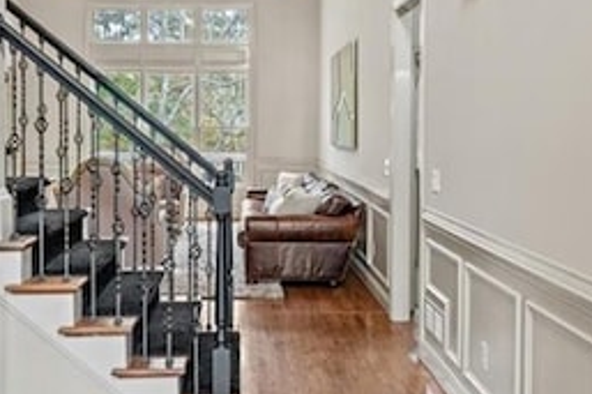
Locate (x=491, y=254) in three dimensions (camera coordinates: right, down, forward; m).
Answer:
(0.81, 0.23, 3.21)

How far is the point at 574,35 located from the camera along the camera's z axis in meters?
2.38

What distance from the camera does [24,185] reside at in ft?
12.0

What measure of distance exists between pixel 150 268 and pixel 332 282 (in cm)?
309

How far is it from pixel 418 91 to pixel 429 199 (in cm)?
94

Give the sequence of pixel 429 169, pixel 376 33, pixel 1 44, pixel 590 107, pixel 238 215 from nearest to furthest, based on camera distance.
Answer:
pixel 590 107 < pixel 1 44 < pixel 429 169 < pixel 376 33 < pixel 238 215

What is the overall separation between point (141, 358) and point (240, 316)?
2.16 metres

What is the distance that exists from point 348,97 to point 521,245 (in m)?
4.45

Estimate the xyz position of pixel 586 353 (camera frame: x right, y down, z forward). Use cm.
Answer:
(88, 47, 240)

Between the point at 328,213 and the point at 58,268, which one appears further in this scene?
the point at 328,213

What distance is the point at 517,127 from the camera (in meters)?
2.92

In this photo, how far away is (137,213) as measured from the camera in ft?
11.3

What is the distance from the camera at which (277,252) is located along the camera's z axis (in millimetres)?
6296

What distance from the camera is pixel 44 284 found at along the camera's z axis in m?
3.18

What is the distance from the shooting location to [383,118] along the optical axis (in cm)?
569

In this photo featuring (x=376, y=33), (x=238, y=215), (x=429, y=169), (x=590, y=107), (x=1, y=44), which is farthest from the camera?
(x=238, y=215)

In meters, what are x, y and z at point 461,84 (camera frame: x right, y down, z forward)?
(0.79, -0.55, 3.64)

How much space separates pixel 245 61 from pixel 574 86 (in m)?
7.89

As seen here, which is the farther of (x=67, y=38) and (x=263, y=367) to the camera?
(x=67, y=38)

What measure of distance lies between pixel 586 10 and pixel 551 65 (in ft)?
0.97

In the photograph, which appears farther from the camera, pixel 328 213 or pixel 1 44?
pixel 328 213

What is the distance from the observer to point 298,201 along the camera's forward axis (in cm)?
675

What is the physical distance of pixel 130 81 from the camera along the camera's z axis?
393 inches
